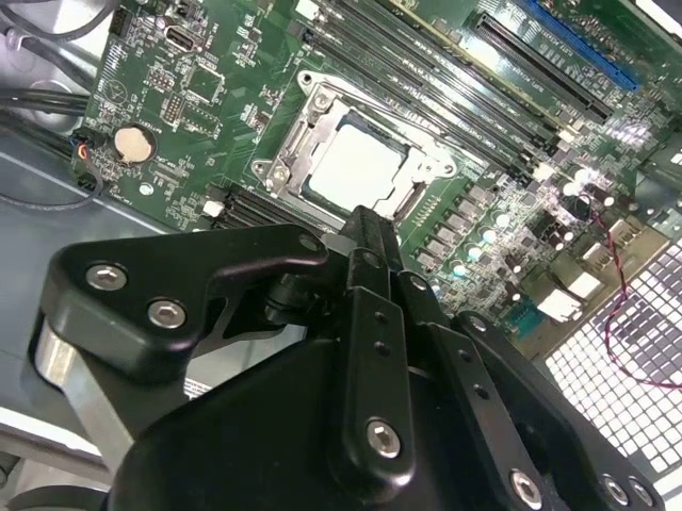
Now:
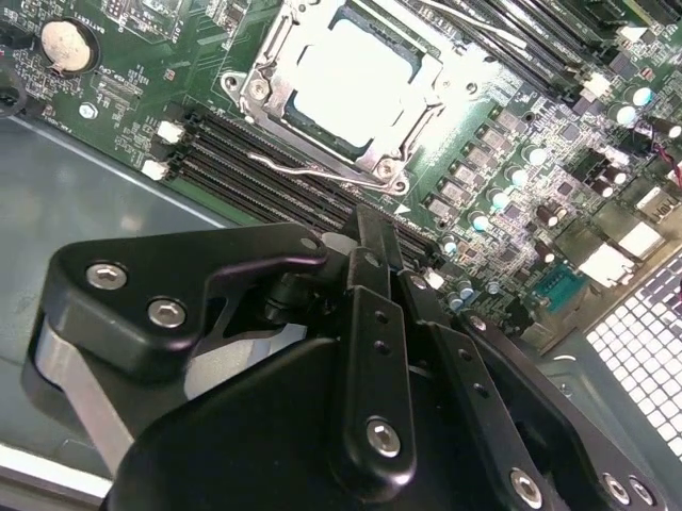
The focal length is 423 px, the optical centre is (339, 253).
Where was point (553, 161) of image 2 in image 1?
[516, 221]
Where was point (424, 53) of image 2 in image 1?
[410, 146]
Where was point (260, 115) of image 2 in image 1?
[282, 191]
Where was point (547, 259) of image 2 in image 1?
[514, 298]
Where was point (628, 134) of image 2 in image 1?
[573, 202]
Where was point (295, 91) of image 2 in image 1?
[310, 174]
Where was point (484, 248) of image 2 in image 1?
[463, 288]
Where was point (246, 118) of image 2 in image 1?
[271, 194]
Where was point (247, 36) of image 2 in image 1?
[272, 134]
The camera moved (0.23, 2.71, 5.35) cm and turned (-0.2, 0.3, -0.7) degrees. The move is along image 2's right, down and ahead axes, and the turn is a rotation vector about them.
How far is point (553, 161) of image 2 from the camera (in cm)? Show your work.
Same point in image 1: (516, 221)
Lens distortion: small
Corrected for the turn = (516, 221) rotated by (0.2, -0.3, 0.7) degrees = (514, 222)
Shift in y = 222 − 161 = 61 px
Pixels from centre = 222 − 253 = -31 px
Depth = (focal length × move down − pixels from centre × move ahead) ÷ shift = (423 × 2.71 − (-31) × 5.35) ÷ 61 = (1146.33 − (-165.85)) ÷ 61 = 1312.18 ÷ 61 = 21.5 cm
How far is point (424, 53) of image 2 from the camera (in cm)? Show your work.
Same point in image 1: (410, 146)
Lens distortion: small
Corrected for the turn = (410, 146) rotated by (0.2, -0.3, 0.7) degrees = (409, 145)
Shift in y = 145 − 53 = 92 px
Pixels from centre = 145 − 253 = -108 px
Depth = (focal length × move down − pixels from centre × move ahead) ÷ shift = (423 × 2.71 − (-108) × 5.35) ÷ 92 = (1146.33 − (-577.8)) ÷ 92 = 1724.13 ÷ 92 = 18.7 cm
